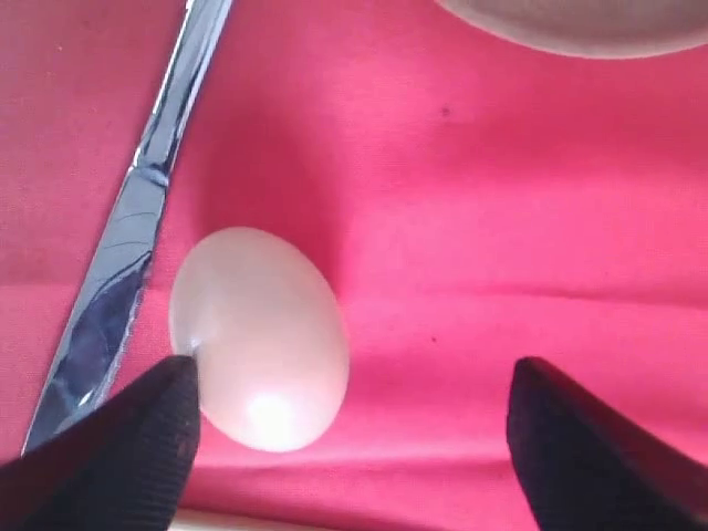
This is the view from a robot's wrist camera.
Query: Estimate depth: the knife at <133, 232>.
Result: 152 mm
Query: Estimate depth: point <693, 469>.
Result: 75 mm
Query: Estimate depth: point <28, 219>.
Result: 151 mm
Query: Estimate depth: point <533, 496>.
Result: 107 mm
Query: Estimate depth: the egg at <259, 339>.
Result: 127 mm
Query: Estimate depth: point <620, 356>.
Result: 167 mm
